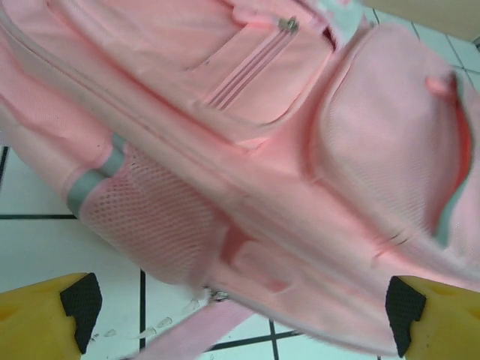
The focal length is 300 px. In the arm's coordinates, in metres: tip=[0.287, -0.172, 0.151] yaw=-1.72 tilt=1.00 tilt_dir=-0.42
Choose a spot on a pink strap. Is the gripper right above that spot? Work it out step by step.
Pink strap: at (195, 334)
Spot straight below the gripper: (163, 315)
Gap right in the image ≈ 0.024 m
Gap up in the image ≈ -0.012 m
Image right, in the arm's axes = (cos(yaw), sin(yaw)) = (cos(-1.72), sin(-1.72)) = (-0.149, -0.989)
Image up, in the arm's axes = (-sin(yaw), cos(yaw)) = (0.989, -0.149)
Move = gap right × image right + gap up × image up = 0.024 × (-0.149, -0.989) + (-0.012) × (0.989, -0.149) = (-0.015, -0.022) m
Goal = tip + move = (0.287, -0.172) + (-0.015, -0.022) = (0.272, -0.194) m
Distance to move = √((-0.015)² + (-0.022)²) = 0.027 m
Lined up (within 0.02 m)? 0.027 ≥ 0.02, so no
